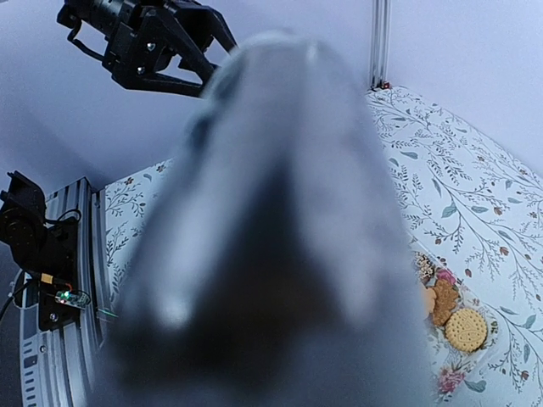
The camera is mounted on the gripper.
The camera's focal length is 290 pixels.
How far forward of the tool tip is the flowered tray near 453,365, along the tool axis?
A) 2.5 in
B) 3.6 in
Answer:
A
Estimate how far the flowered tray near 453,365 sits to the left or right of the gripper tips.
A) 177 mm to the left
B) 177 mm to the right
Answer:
B
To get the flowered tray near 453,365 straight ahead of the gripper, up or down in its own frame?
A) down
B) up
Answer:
A
